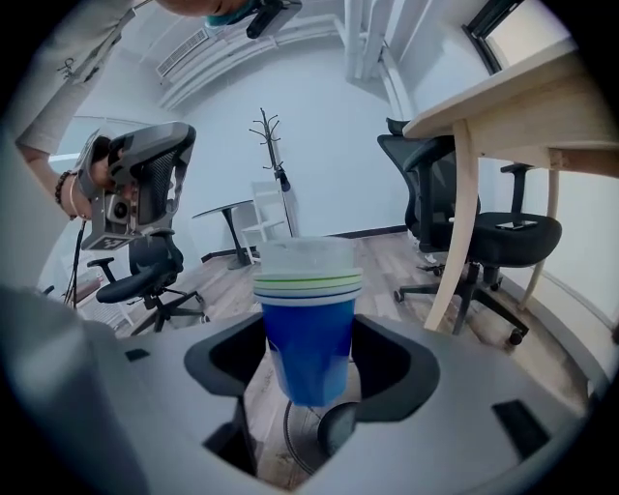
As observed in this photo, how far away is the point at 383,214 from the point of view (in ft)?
5.473

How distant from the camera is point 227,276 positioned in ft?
4.602

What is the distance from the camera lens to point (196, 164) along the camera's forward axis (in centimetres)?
174.9

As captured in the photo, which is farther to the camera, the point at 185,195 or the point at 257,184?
the point at 185,195

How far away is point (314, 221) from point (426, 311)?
1486mm

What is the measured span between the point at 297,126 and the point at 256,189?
979 millimetres

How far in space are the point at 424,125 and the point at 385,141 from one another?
2.061 feet

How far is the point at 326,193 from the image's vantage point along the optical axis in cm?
168.4

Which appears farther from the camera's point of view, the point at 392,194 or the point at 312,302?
the point at 392,194

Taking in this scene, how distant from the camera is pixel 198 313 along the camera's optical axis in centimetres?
72.4

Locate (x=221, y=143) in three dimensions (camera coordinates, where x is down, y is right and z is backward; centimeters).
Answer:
(-135.2, -122.5, -161.2)

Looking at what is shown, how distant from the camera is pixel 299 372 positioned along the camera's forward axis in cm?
6.7

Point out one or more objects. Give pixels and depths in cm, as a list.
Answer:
- coat rack (272, 155): 149.0 cm
- cups (309, 309): 6.2 cm

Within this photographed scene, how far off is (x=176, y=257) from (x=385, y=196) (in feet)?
6.810

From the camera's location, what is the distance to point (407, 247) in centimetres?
125.6

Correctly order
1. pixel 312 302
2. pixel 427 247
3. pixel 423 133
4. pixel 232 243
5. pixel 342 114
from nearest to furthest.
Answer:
pixel 312 302 < pixel 423 133 < pixel 427 247 < pixel 342 114 < pixel 232 243

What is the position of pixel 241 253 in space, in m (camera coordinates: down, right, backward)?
(0.160, -0.858, -1.732)

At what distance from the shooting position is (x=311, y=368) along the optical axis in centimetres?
6.7
